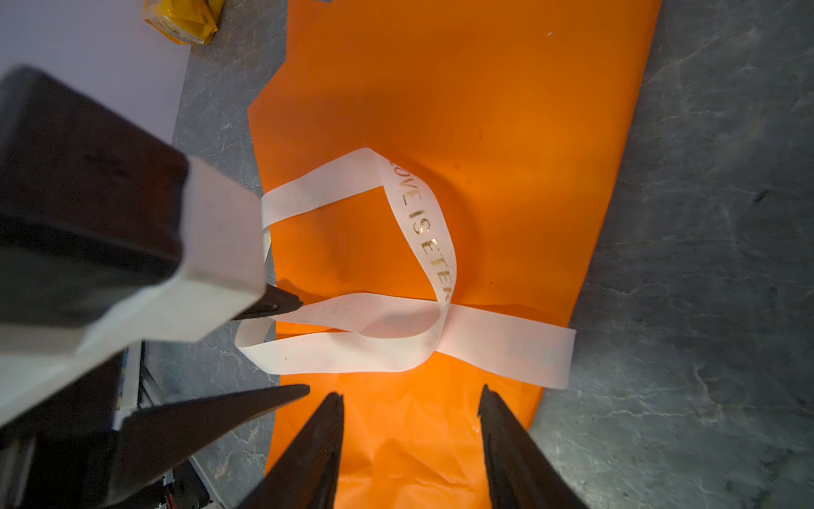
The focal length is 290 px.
1. How much farther forward along the gripper's axis is the orange wrap at pixel (487, 92) than the fingertips in millimeters? Format: JSON
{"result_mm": 104}
2. What's the left-right and up-down distance between where the gripper is pointing and the orange wrap at pixel (487, 92) in millimeters? Format: JSON Count right and up as positive.
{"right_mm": 42, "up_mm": 87}
3. What is the separation between the fingertips and the white ribbon at pixel (397, 329) in millimeters? Format: JSON
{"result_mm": 68}
